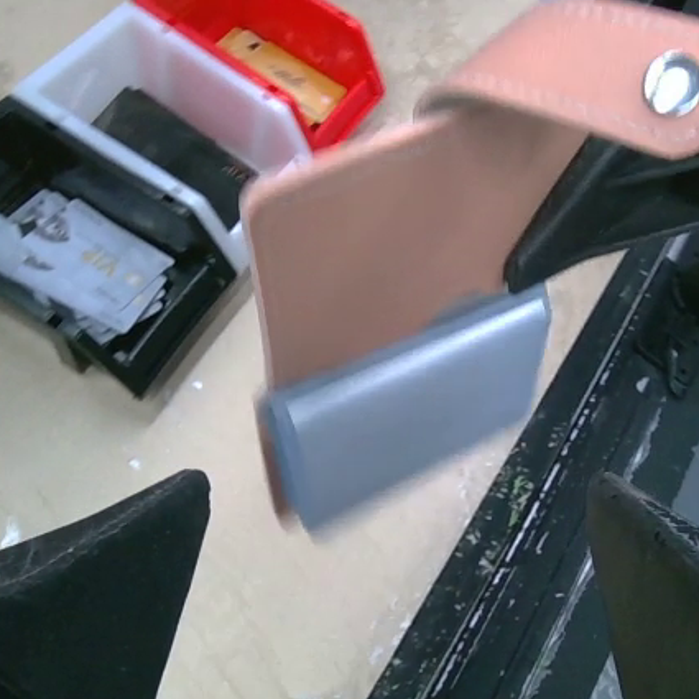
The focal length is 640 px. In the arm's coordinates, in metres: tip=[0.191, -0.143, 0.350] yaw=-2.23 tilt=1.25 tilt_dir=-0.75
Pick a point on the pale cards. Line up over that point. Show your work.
Pale cards: at (64, 260)
Where the gripper would land: (278, 601)
Offset right in the picture ≈ -0.174 m
Offset up in the picture ≈ 0.223 m
Picture right, in the arm's axes = (cos(yaw), sin(yaw)) = (cos(-2.23), sin(-2.23)) = (-0.612, -0.790)
Picture up, in the arm's axes = (-sin(yaw), cos(yaw)) = (0.790, -0.612)
Move = offset right × picture right + offset up × picture up = -0.174 × (-0.612, -0.790) + 0.223 × (0.790, -0.612) = (0.283, 0.001) m
Goal = tip + move = (0.191, -0.143) + (0.283, 0.001) = (0.474, -0.142) m
Distance to move = √(0.283² + 0.001²) = 0.283 m
Lined up to begin with (within 0.02 m)? 0.283 ≥ 0.02, so no
